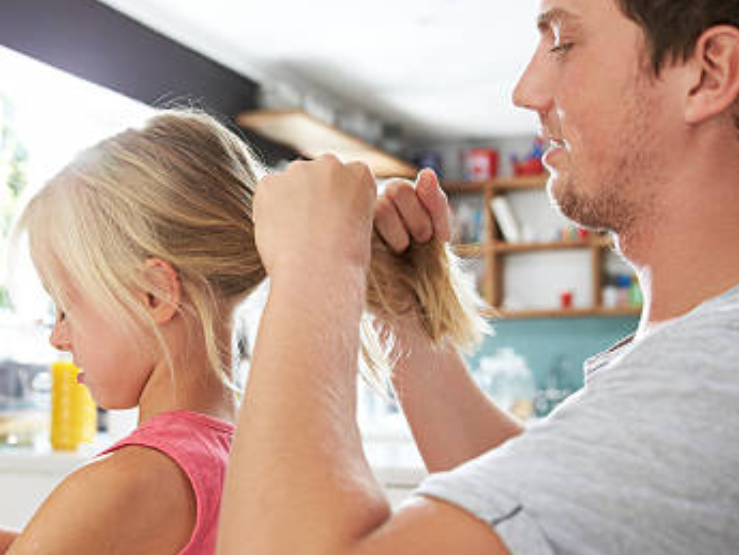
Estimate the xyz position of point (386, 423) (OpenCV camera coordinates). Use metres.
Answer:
(0.07, 0.64, 4.90)

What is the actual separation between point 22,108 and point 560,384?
3846 mm

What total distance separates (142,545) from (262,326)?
379 millimetres

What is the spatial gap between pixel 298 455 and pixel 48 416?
8.06ft

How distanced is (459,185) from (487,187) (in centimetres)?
18

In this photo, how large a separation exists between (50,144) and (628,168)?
3573 millimetres

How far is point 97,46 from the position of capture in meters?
4.26

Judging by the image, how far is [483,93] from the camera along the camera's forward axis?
604cm

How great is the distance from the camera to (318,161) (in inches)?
35.3

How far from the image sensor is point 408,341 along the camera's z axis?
4.00 ft

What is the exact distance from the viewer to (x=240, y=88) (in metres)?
5.32

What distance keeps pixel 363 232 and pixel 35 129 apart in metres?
3.51

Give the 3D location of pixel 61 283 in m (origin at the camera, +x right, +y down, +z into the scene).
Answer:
(-0.35, 0.01, 1.24)

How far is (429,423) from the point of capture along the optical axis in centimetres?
123

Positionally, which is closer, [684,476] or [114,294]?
[684,476]

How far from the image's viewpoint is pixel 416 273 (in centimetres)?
113

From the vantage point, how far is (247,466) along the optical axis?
72 cm

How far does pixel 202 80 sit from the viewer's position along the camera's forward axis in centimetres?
498

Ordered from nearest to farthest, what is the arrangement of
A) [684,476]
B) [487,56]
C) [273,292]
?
[684,476] < [273,292] < [487,56]

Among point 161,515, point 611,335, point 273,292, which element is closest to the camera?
point 273,292

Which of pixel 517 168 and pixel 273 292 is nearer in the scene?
pixel 273 292

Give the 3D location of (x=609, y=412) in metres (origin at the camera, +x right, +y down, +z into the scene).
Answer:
(0.15, 0.08, 0.70)

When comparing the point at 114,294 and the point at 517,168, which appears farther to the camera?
the point at 517,168
